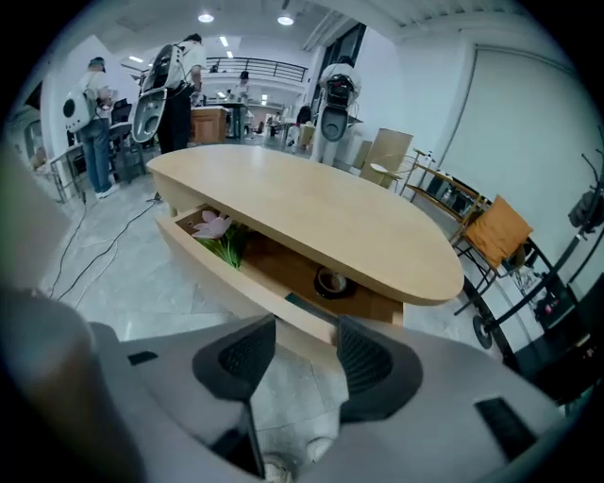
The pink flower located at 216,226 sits 19.0 cm from the camera.
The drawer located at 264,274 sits 21.6 cm from the camera.
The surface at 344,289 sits 20.6 cm from the camera.
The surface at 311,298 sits 20.2 cm from the camera.
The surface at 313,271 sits 23.7 cm from the camera.
